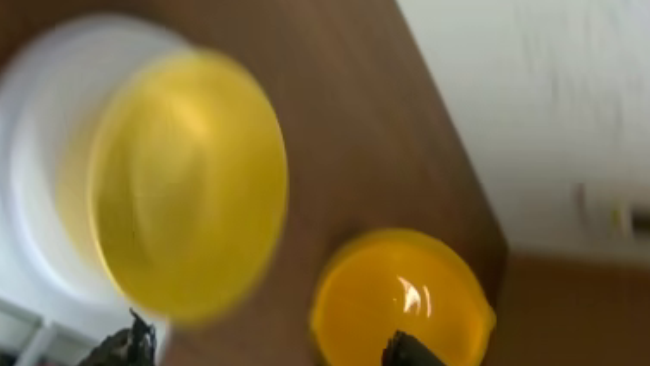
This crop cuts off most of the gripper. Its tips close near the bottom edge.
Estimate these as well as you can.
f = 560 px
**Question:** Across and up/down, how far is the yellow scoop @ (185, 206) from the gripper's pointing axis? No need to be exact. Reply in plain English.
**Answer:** Shift 49 mm left and 82 mm down.

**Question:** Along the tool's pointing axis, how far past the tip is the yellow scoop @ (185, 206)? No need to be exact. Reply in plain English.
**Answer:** Roughly 192 mm.

